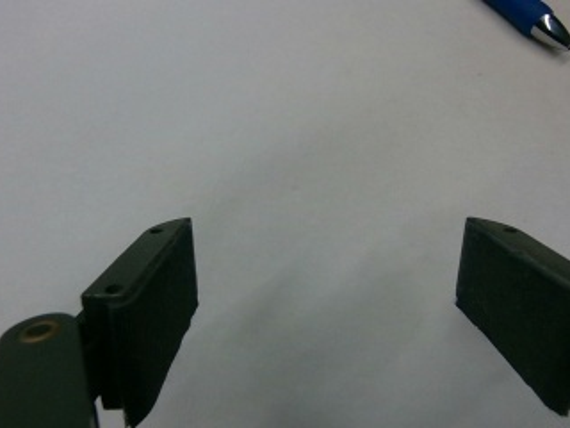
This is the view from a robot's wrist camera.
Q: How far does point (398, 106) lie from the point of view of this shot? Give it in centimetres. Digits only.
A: 15.5
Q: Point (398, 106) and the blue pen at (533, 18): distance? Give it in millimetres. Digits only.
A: 67
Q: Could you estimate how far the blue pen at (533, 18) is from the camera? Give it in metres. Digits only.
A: 0.154
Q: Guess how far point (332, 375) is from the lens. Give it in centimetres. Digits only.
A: 11.4
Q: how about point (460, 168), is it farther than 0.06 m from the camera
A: Yes
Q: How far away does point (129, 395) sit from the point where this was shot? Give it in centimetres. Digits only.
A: 6.8
